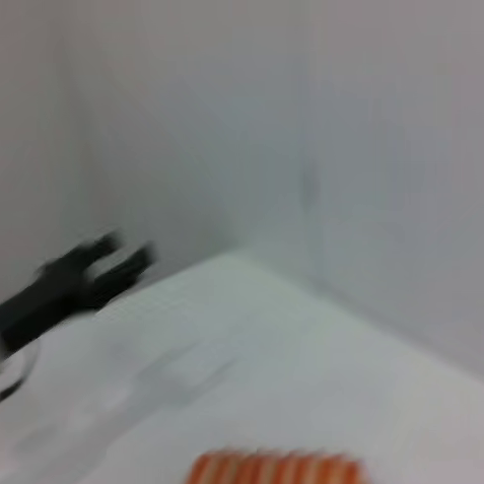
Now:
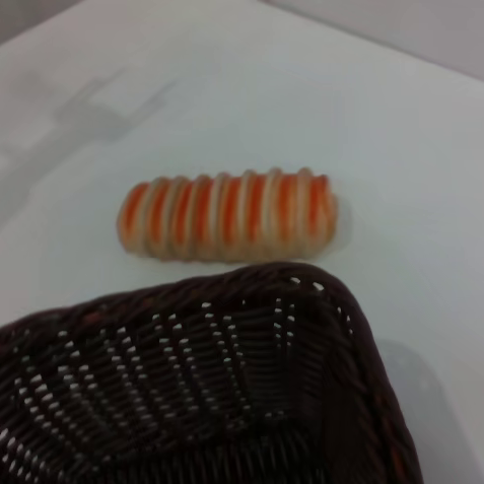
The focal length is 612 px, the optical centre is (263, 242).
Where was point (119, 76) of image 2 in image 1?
[189, 350]
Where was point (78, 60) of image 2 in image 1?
[157, 333]
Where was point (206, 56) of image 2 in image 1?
[262, 339]
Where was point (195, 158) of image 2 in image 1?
[247, 432]
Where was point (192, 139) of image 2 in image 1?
[246, 413]
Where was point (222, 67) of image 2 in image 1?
[275, 350]
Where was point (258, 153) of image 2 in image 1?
[301, 432]
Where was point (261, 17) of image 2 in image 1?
[308, 310]
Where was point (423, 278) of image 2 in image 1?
out of view
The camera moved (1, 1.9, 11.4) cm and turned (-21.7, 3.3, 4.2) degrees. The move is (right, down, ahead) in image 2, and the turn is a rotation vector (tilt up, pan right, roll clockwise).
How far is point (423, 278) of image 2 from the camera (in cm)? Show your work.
Same point in image 1: out of view, so can't triangulate
Estimated depth ≈ 35.2 cm
